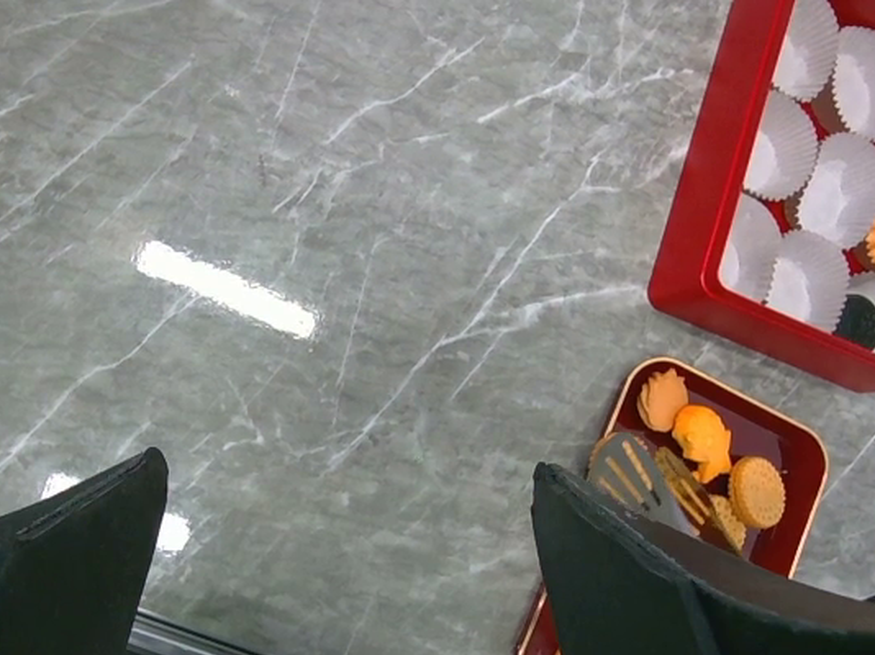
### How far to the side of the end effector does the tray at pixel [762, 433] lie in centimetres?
right: 27.9 centimetres

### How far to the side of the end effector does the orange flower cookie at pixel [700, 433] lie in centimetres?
right: 21.8 centimetres

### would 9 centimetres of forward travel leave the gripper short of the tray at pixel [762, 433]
yes

